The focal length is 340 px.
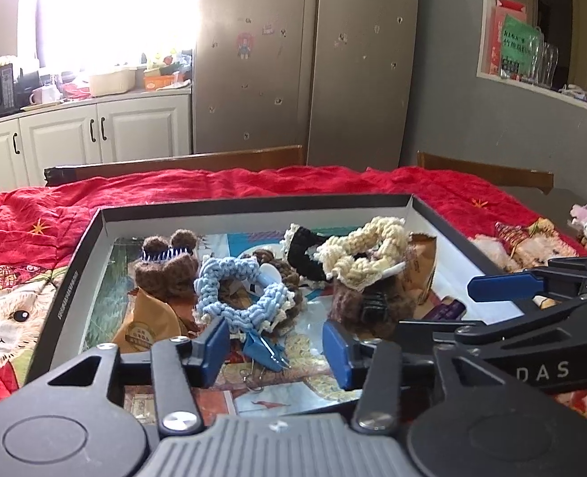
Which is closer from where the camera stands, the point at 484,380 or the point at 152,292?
the point at 484,380

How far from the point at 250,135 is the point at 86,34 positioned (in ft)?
4.34

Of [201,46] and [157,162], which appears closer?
[157,162]

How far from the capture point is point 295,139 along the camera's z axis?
4.216 ft

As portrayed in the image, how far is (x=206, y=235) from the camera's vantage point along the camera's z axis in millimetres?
295

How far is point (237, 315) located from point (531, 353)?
151 mm

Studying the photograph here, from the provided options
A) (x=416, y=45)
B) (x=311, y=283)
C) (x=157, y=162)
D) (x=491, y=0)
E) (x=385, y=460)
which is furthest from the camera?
(x=416, y=45)

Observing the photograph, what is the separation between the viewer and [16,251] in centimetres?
25.3

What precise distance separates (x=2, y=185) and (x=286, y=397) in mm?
1920

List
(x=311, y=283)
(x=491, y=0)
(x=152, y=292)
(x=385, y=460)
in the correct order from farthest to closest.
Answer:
(x=491, y=0)
(x=311, y=283)
(x=152, y=292)
(x=385, y=460)

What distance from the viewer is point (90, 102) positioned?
1.26 meters

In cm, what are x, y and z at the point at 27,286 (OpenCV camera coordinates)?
(-22.4, 4.0, 21.5)

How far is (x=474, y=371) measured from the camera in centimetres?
7.9

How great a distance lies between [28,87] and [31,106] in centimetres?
14.1

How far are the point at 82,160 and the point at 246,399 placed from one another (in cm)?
164.2

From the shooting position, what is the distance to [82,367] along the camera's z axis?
0.08 metres

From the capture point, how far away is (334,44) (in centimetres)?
113.6

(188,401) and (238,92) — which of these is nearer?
(188,401)

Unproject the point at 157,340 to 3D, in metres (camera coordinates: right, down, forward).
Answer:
(-0.067, 0.050, 0.151)

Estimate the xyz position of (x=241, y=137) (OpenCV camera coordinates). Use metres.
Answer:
(-0.197, -0.386, 1.225)

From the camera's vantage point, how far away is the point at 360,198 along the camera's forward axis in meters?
0.33

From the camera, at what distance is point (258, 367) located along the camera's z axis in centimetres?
18.3

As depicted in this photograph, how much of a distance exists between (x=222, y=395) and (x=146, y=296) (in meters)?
0.07
